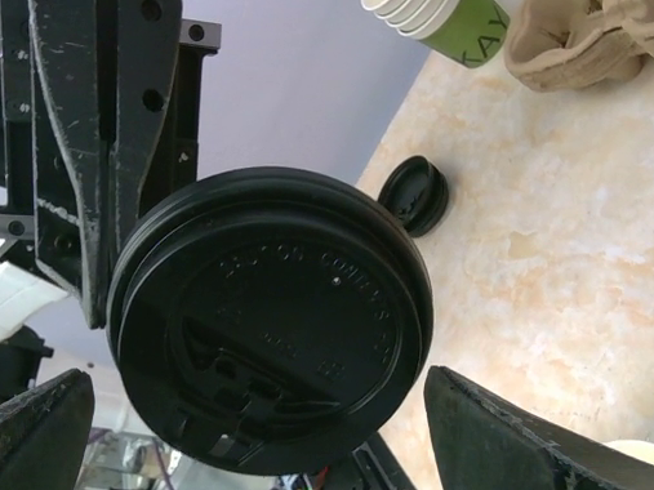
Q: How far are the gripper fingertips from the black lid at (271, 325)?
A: 18 mm.
